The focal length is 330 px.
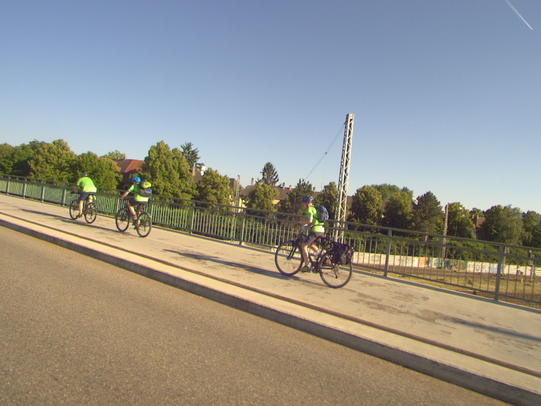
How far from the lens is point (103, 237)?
9.20 meters

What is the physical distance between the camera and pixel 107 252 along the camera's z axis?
7.25m

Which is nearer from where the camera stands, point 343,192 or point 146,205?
point 146,205

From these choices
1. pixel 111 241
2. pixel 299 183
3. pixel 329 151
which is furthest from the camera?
pixel 299 183

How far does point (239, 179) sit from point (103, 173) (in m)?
24.0

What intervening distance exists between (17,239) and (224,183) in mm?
69172

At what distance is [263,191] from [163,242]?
6841cm

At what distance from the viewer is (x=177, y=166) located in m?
72.4

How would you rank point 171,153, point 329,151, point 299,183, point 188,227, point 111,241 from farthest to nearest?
point 171,153 > point 299,183 > point 329,151 > point 188,227 > point 111,241

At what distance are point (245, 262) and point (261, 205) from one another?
70.4m

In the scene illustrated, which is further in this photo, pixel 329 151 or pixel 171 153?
pixel 171 153

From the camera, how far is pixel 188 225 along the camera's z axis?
41.1 ft

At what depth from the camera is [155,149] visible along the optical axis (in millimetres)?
72518

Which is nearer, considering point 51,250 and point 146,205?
point 51,250

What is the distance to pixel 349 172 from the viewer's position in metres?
20.1

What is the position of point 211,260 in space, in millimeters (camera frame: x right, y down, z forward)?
(-1336, 1260, 7735)

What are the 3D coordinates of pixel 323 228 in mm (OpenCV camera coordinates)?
(1028, 478, 6385)

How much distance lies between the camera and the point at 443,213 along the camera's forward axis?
76381 millimetres

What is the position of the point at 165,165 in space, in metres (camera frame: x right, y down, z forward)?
(-21.73, -7.50, 71.36)

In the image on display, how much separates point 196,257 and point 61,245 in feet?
10.5

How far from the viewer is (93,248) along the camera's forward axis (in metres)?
7.51

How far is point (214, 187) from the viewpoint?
76807mm

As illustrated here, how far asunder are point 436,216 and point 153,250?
8022 cm
